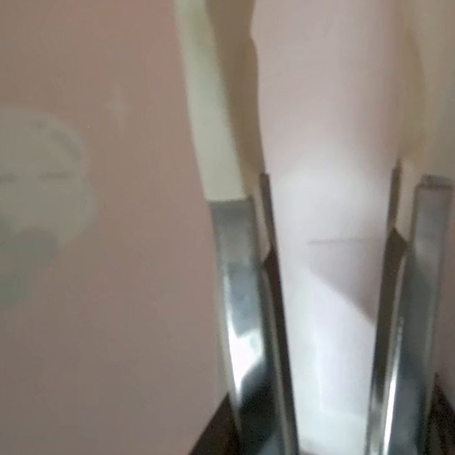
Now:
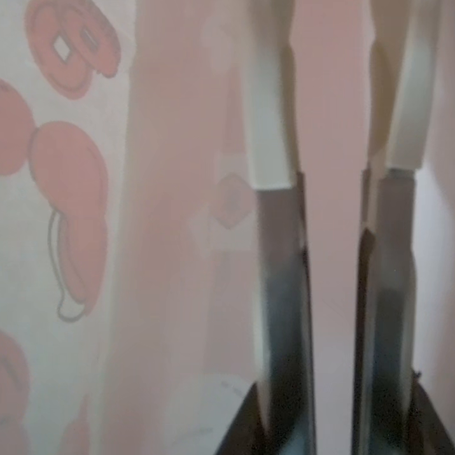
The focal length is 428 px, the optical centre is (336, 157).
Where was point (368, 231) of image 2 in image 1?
moved
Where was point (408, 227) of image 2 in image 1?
moved
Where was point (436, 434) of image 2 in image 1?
on the gripper
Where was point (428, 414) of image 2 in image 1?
on the gripper
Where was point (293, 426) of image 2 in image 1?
on the gripper
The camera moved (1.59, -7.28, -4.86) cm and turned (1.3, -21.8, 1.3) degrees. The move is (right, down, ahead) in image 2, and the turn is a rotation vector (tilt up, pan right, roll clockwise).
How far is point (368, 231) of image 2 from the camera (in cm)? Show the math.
In image 1: it moved, so can't triangulate
Depth ≈ 7.4 cm
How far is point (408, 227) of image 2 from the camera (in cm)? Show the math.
In image 1: it moved, so can't triangulate
Depth ≈ 7.2 cm
